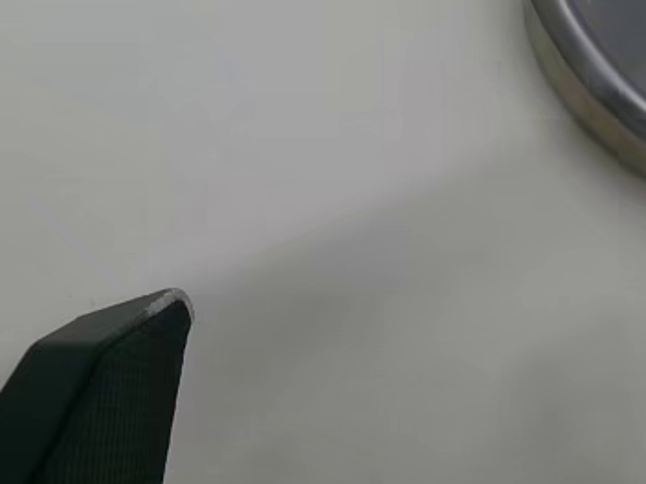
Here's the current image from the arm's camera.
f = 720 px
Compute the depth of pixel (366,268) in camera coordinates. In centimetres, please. 14.5 centimetres
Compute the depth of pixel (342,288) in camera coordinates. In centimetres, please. 14.3 centimetres
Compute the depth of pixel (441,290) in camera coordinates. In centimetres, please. 14.3 centimetres
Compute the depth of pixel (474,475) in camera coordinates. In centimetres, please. 12.4 centimetres
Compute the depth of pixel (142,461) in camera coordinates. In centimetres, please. 8.2 centimetres
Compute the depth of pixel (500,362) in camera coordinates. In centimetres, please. 13.5 centimetres
